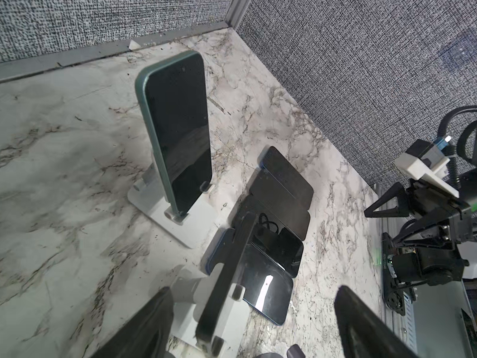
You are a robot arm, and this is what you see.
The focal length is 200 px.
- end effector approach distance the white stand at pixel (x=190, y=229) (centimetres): 15.9
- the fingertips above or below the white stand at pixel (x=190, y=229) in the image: below
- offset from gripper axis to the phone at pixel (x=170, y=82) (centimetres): left: 5.8 and up: 8.4
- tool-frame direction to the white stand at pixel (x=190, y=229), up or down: down
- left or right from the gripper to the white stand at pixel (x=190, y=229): left
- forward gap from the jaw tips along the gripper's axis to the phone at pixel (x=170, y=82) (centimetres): 10.1
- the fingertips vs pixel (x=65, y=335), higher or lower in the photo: higher
